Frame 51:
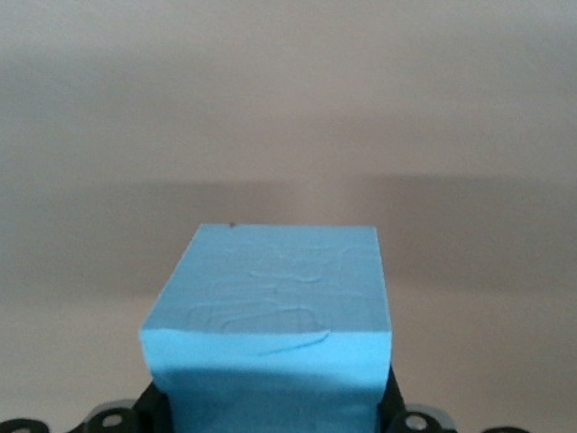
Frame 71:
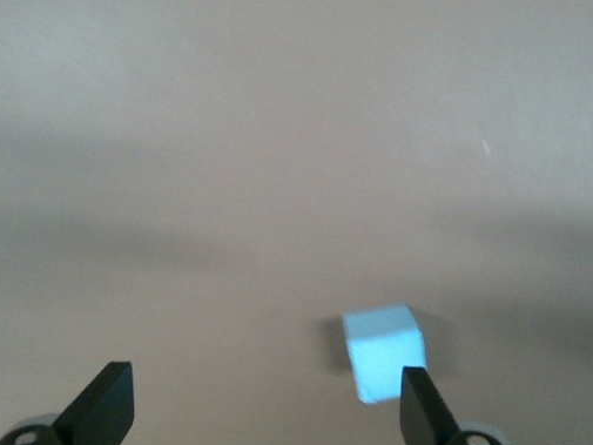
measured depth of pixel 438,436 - 11.4 centimetres
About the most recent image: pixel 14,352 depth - 44.6 centimetres
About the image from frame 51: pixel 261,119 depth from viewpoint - 24.1 centimetres
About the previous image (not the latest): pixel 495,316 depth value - 26.6 centimetres
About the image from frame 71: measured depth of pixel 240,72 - 38.7 centimetres
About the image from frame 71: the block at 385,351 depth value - 37.8 centimetres
